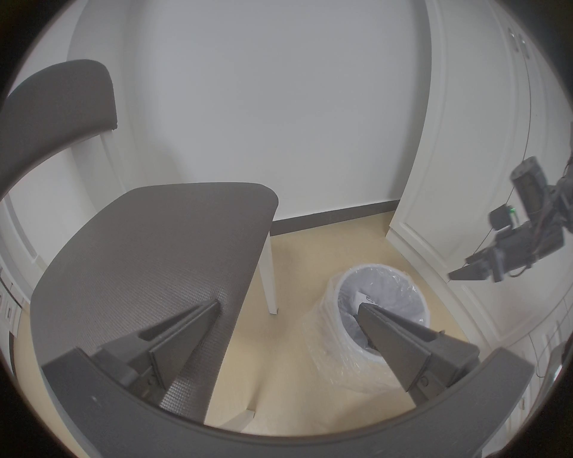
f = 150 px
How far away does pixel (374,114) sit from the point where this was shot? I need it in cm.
About 52.6 cm.
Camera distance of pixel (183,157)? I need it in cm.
Depth: 44.8 cm.
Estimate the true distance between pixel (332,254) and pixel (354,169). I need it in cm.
Close to 42.5 cm.
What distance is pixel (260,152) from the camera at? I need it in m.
I'd say 0.528 m.
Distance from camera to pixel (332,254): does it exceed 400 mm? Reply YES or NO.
YES
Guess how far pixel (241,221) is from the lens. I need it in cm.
15.8 cm.
